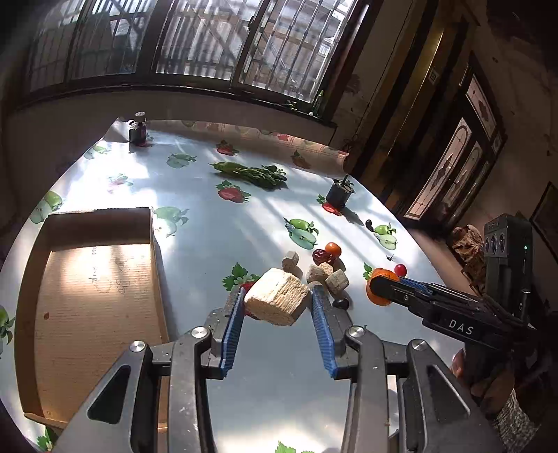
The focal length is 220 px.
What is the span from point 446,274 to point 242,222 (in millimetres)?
2978

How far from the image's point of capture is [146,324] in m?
0.196

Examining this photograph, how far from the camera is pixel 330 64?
1.110 metres

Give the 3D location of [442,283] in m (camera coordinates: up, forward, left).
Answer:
(-0.118, 0.400, -0.400)

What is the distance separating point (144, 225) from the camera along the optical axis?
285 millimetres

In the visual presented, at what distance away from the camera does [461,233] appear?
8.752 ft

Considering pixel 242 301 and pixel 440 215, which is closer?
pixel 242 301

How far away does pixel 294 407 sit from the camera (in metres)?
0.182

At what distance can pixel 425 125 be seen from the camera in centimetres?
112.3

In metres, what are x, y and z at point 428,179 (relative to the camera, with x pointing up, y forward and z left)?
(0.707, 2.195, -1.934)

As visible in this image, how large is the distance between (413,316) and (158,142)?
80.9 centimetres

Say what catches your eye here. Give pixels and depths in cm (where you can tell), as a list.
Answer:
- fruit-print desk (226, 216): 38.8 cm
- cardboard box (93, 278)

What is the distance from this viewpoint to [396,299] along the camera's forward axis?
0.165 meters

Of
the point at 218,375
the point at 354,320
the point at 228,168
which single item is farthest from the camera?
the point at 228,168

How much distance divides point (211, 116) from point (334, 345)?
52.52 inches

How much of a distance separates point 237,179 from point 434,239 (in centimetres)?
355.9

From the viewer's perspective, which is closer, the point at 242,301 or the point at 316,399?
the point at 242,301

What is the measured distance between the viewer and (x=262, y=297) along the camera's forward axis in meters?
0.106
